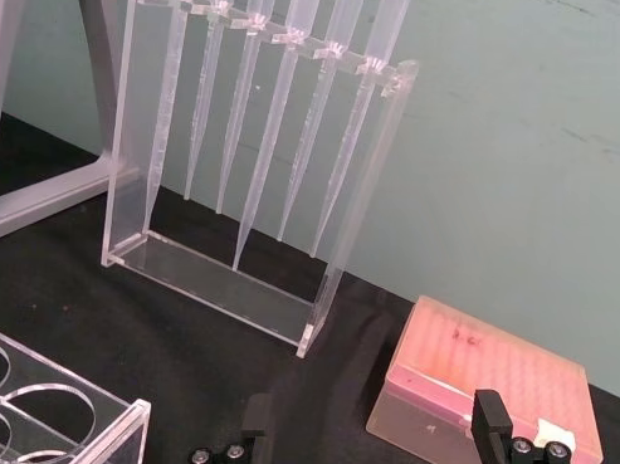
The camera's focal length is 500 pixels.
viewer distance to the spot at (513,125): 61.1cm
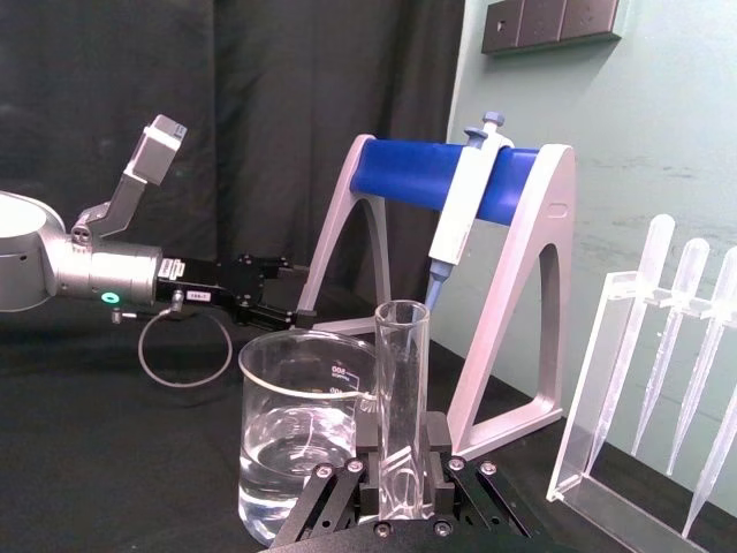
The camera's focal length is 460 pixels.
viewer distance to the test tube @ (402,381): 13.6cm
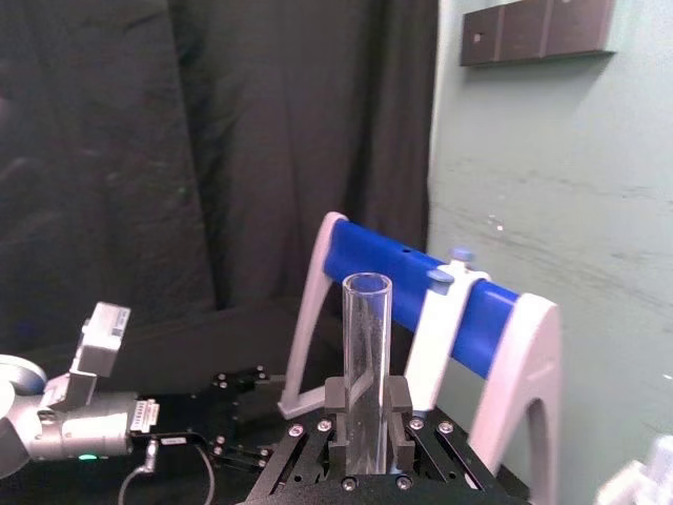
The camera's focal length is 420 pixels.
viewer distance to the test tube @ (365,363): 13.9cm
